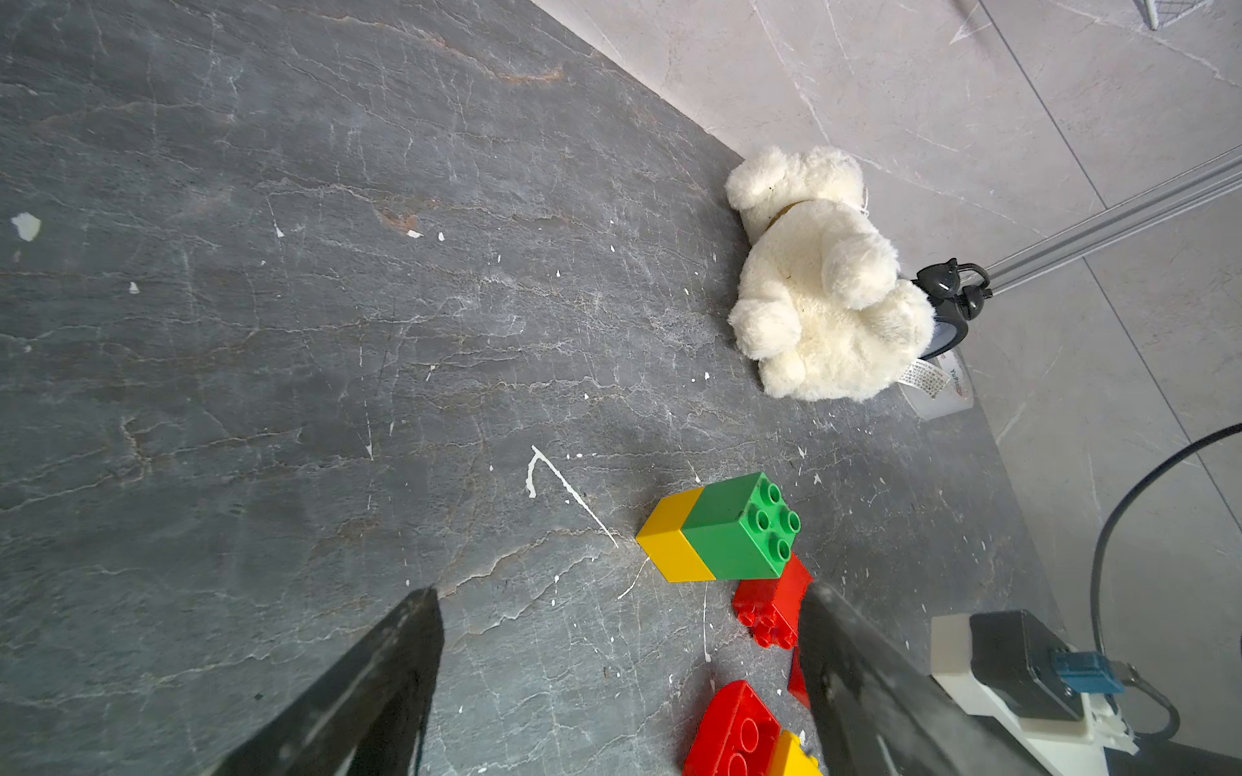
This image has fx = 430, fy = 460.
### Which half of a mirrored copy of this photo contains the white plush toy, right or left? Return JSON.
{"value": "left"}

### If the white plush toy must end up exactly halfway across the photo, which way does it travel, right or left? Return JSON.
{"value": "left"}

